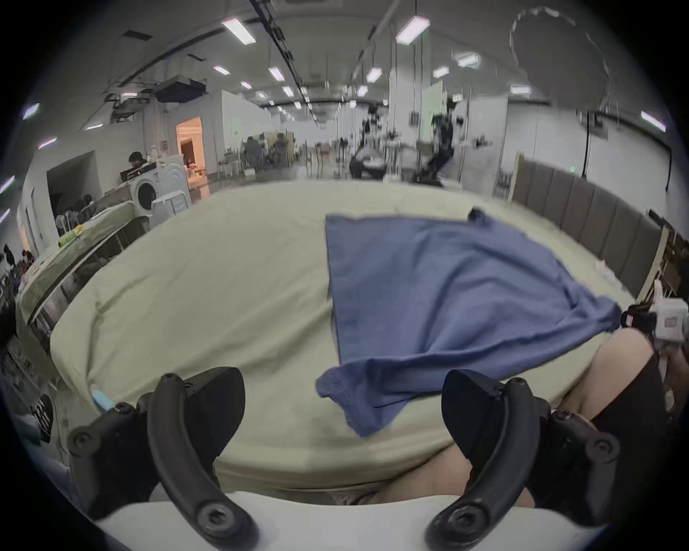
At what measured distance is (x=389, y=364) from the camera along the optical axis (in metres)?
0.166

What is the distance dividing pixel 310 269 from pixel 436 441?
27.1 centimetres

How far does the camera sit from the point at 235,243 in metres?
0.387

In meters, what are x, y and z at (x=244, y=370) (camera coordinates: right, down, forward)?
(-0.097, 0.091, 0.169)

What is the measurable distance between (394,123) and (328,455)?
6.678 m

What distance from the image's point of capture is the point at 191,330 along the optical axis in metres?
0.198

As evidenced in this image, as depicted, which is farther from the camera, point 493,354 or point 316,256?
point 316,256

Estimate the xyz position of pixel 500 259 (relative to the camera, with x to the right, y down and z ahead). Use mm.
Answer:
(317, -35, 337)

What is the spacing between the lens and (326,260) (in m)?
0.333

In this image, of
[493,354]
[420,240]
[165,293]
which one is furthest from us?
[420,240]

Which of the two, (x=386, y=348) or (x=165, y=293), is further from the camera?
(x=165, y=293)

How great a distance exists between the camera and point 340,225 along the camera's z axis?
454 mm

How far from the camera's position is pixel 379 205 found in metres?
0.616

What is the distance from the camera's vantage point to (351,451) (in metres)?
0.118

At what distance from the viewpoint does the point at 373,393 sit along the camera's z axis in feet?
0.512

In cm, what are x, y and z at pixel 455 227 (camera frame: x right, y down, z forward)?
(28.7, -12.6, 47.1)

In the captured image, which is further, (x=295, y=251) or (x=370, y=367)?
(x=295, y=251)

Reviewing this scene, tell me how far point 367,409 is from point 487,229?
582 mm

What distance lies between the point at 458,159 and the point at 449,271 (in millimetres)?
3896

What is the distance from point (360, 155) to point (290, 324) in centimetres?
417.7

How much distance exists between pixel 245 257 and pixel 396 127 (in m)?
6.429

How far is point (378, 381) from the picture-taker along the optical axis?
0.532ft

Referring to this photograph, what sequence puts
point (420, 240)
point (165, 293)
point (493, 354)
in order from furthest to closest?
point (420, 240), point (165, 293), point (493, 354)
